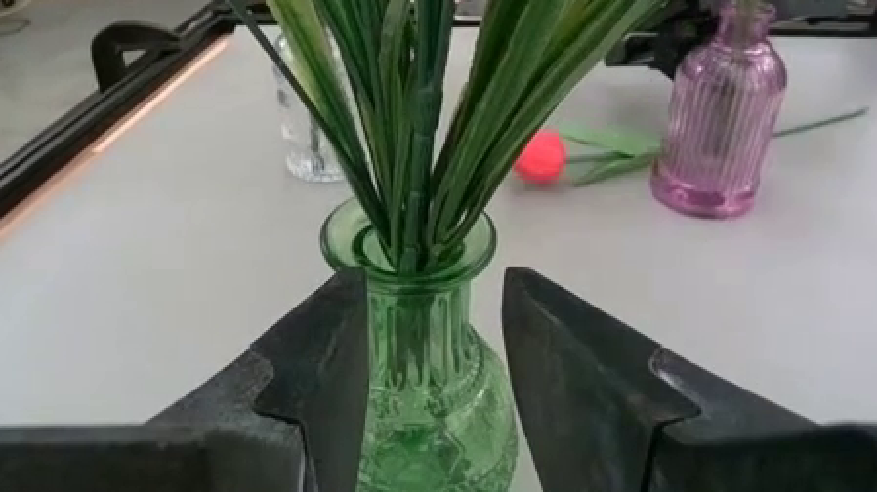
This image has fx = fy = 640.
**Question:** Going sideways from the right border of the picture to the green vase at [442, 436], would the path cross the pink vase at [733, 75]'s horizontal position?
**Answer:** Yes

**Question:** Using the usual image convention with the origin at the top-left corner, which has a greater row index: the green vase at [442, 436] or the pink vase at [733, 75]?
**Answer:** The green vase

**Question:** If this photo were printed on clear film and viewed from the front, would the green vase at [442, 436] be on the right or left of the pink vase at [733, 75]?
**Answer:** Left

